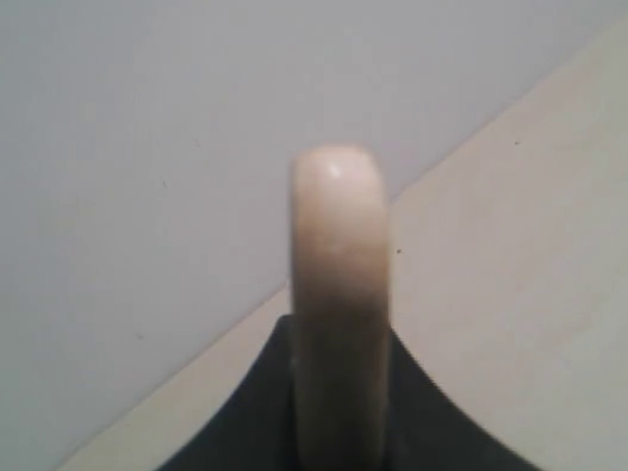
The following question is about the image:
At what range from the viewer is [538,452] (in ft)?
0.827

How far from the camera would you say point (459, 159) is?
0.447m

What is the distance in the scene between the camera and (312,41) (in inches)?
15.57

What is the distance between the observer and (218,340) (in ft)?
1.548

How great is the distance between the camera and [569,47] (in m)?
0.453

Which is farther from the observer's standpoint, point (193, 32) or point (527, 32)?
point (527, 32)

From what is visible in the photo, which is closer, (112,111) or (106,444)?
(112,111)

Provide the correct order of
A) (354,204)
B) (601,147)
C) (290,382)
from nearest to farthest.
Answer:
(354,204)
(290,382)
(601,147)

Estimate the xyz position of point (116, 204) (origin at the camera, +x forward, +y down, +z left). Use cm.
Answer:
(40.5, -2.1, 13.5)

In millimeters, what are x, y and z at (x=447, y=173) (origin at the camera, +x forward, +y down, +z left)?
(443, -47, -101)

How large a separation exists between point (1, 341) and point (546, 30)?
0.459 meters

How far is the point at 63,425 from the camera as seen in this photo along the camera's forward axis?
0.463 meters

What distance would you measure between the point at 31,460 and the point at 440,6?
457 mm

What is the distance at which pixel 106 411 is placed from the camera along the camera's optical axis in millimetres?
469

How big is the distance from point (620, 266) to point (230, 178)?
0.253 meters

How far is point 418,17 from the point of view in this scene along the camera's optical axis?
0.410m

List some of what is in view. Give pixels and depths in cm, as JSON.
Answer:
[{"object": "paint brush", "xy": [341, 230], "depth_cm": 6.9}]

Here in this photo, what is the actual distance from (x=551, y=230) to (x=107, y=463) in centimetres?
34.5
